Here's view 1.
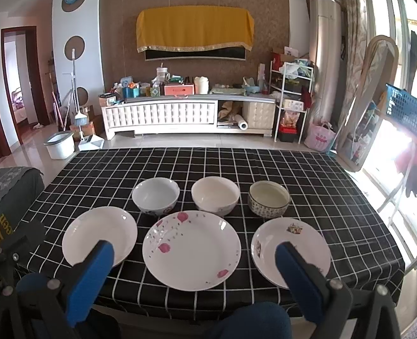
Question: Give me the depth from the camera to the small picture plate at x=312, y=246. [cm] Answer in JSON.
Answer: {"answer_cm": 36.6}

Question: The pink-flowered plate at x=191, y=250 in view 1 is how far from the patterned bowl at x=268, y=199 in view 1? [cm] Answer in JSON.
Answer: {"answer_cm": 22.7}

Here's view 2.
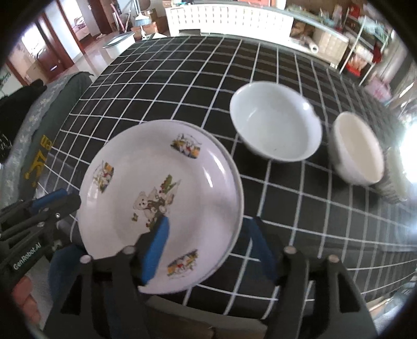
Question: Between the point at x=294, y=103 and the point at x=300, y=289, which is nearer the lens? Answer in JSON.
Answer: {"answer": "point at x=300, y=289"}

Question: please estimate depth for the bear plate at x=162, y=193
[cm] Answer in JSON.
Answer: {"answer_cm": 17.0}

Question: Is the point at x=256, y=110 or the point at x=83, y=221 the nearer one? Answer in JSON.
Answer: {"answer": "point at x=83, y=221"}

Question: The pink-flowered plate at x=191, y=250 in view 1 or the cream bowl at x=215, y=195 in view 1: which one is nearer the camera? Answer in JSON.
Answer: {"answer": "pink-flowered plate"}

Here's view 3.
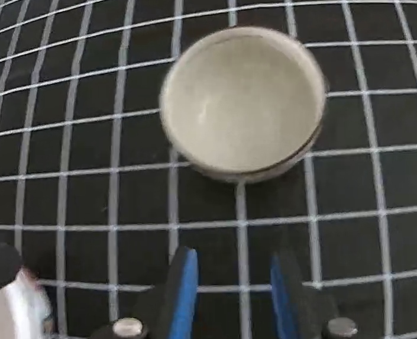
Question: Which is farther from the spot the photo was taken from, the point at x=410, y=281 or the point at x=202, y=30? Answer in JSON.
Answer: {"answer": "point at x=202, y=30"}

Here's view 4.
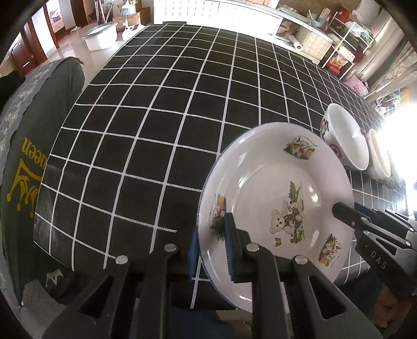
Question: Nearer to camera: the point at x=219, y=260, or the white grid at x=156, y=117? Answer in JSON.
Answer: {"answer": "point at x=219, y=260"}

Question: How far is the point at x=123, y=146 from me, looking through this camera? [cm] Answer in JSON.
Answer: {"answer_cm": 17.3}

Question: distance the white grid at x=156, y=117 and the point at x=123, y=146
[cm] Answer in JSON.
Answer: {"answer_cm": 5.7}

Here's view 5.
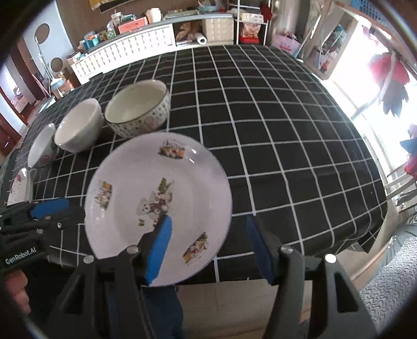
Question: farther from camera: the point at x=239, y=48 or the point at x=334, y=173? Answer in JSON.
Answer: {"answer": "point at x=239, y=48"}

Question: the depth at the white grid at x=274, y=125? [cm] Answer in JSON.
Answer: {"answer_cm": 23.6}

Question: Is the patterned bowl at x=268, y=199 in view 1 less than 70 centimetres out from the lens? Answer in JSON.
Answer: {"answer": true}

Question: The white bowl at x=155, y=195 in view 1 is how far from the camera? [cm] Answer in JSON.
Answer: {"answer_cm": 48.2}

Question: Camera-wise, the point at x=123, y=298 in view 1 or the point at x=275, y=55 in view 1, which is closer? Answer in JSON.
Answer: {"answer": "point at x=123, y=298 in view 1"}

